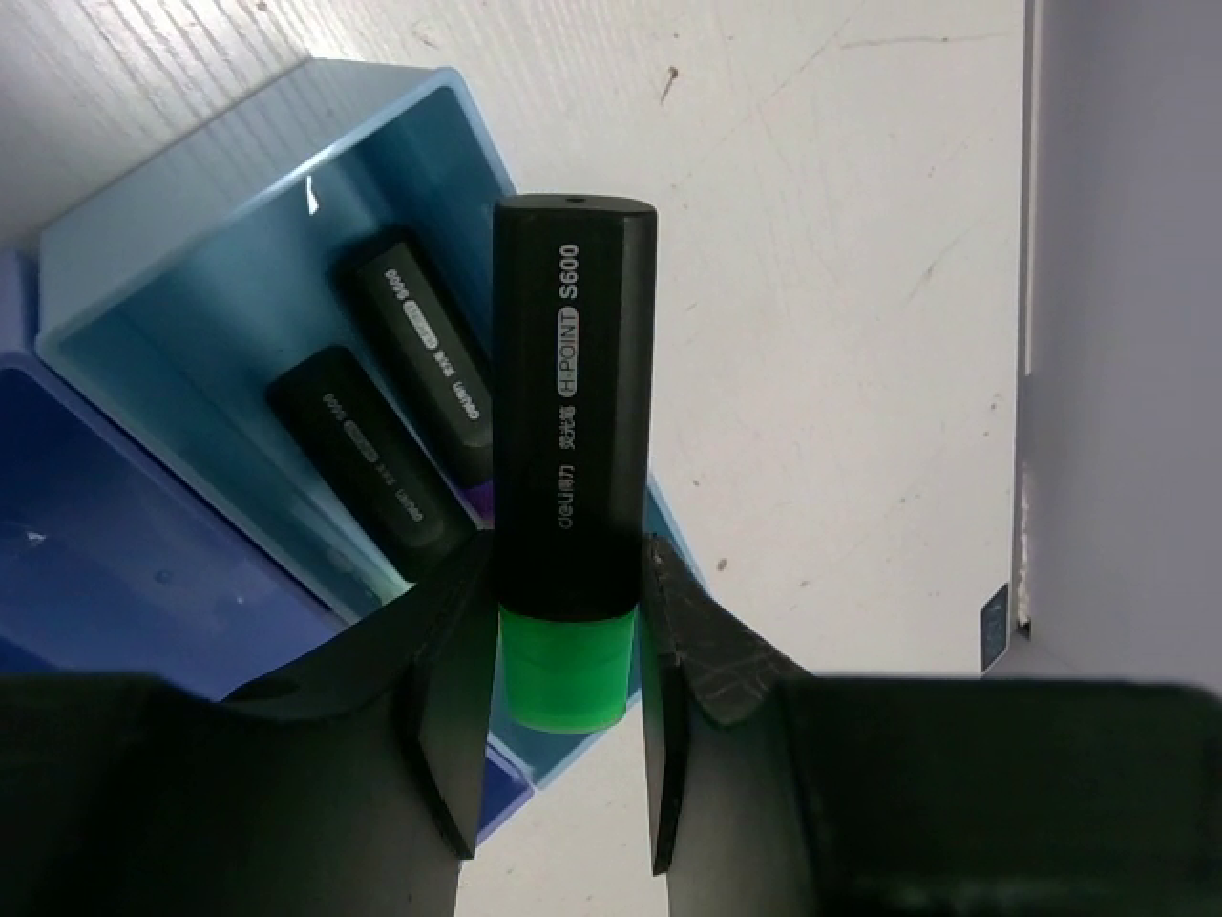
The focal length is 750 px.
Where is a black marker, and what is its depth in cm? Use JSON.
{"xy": [575, 258], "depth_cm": 10.8}
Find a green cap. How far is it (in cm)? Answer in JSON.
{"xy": [566, 669], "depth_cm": 13.7}
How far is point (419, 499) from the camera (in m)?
0.212
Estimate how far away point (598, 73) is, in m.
0.207
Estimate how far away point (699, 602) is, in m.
0.103
